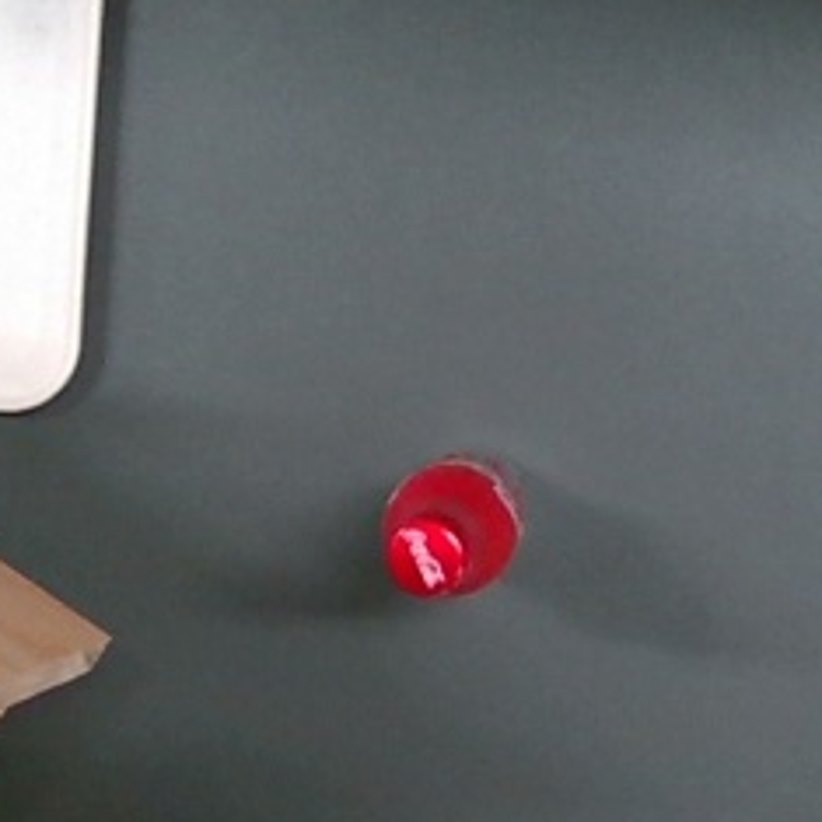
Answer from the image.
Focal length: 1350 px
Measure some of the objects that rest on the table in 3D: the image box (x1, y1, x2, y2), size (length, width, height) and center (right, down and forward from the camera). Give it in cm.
- red bottle: [385, 458, 521, 598]; [4.6, 4.2, 18.3]; [2.2, 4.1, 55.1] cm

